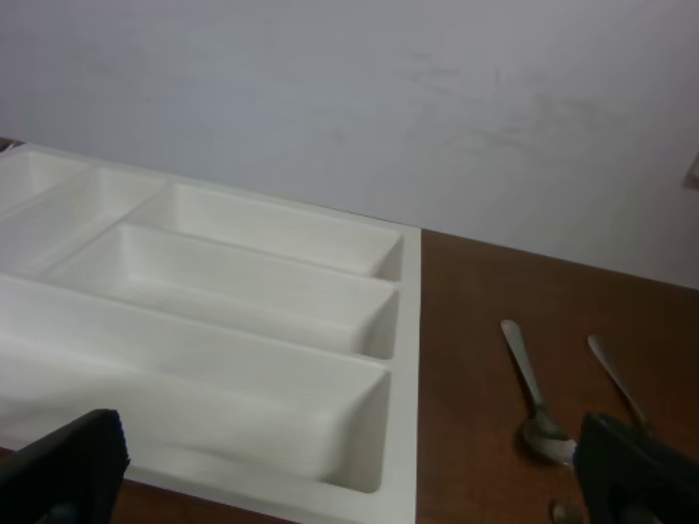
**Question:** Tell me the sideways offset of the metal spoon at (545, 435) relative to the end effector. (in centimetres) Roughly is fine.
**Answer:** 14 centimetres to the right

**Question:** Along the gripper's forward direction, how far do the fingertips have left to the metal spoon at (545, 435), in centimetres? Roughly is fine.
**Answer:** 18 centimetres

